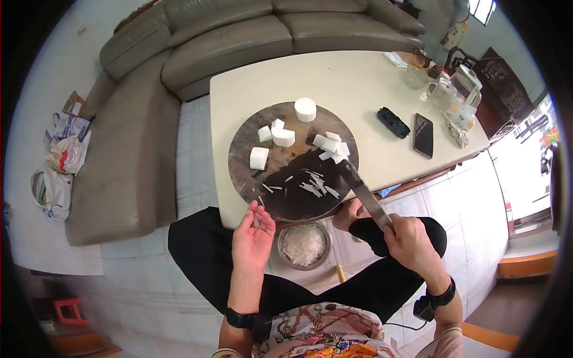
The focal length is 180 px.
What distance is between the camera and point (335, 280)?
0.787 meters

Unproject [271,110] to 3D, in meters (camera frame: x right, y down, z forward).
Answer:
(-0.037, -0.211, 0.463)

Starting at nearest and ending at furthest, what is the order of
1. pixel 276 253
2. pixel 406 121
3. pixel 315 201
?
pixel 315 201
pixel 406 121
pixel 276 253

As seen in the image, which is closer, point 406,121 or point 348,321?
point 348,321

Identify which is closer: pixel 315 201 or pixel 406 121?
pixel 315 201

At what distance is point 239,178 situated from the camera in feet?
1.346

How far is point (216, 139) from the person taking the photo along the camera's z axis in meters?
0.498

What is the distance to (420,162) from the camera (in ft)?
1.414

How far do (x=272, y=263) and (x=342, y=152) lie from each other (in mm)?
632

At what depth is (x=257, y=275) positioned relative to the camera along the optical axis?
0.297 metres

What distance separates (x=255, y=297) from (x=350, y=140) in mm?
403

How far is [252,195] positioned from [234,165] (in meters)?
0.087

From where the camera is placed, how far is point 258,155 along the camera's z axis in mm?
400

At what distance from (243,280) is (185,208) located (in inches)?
31.41

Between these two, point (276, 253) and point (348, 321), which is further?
point (276, 253)

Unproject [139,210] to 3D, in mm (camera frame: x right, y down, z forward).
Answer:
(-597, 89, 571)

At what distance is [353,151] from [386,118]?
0.184 metres

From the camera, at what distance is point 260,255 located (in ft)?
1.019

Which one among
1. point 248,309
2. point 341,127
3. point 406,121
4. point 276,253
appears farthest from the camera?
point 276,253

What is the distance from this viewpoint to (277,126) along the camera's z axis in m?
0.423

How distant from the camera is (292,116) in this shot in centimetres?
44.8

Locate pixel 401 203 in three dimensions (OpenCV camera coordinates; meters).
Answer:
(0.646, 0.080, 0.877)

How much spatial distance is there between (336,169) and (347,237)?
1.867ft
